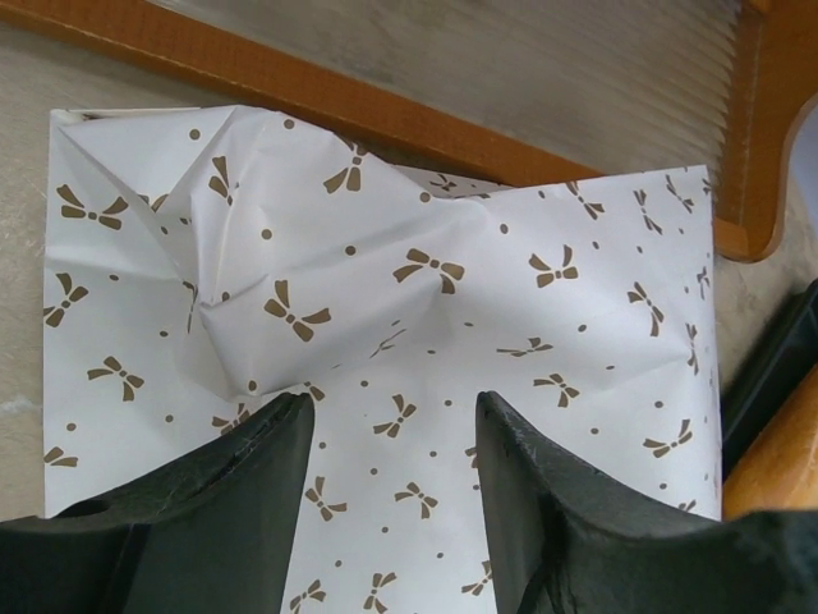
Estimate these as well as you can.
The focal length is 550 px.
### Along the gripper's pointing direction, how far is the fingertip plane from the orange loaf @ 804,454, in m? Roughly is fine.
Looks like 0.10 m.

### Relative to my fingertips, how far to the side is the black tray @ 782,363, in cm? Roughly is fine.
Estimate: 29 cm to the right.

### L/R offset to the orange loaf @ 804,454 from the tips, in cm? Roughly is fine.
It's 27 cm to the right.

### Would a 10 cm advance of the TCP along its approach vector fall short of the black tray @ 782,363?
Yes.

